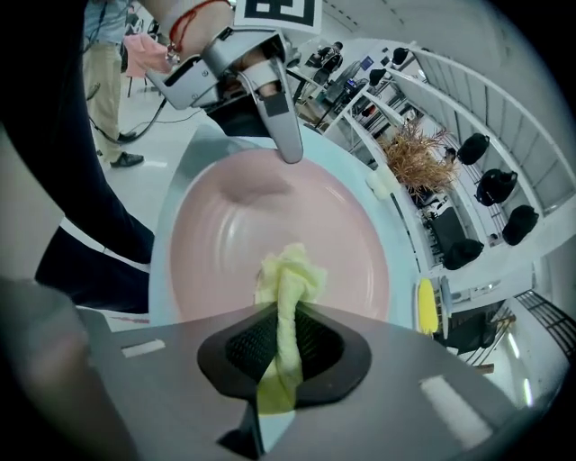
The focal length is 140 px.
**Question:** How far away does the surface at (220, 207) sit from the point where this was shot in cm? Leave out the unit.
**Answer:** 11.4

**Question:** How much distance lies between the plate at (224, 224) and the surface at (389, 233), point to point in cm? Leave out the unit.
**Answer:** 38.0

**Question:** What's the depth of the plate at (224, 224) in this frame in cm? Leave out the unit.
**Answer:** 11.5

